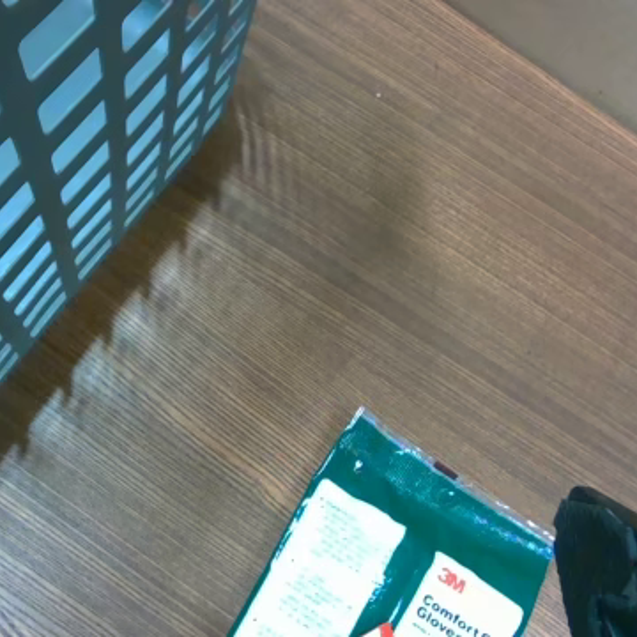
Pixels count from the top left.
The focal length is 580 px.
To line up with the gripper, the green glove packet at <409, 560> should be shifted sideways, as seen in the image, to the left.
best vertical move in the frame to get closer to the green glove packet at <409, 560>: down
